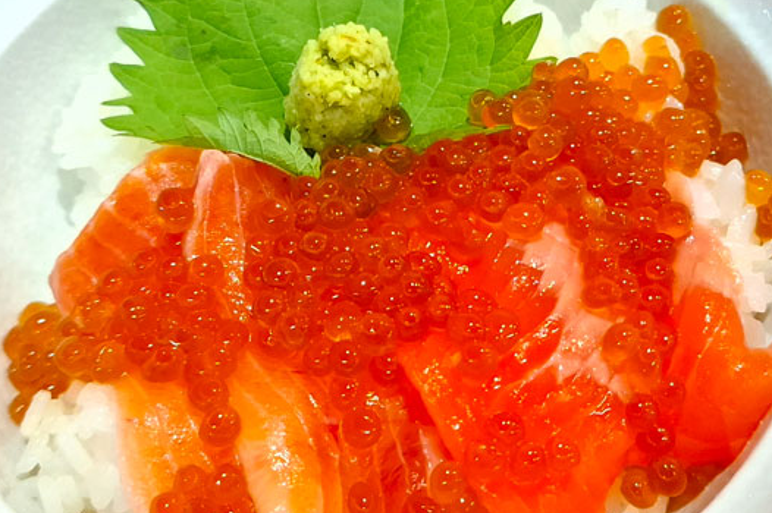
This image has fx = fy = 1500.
camera-to-salmon sashimi slice at (546, 434) distance = 19.8cm
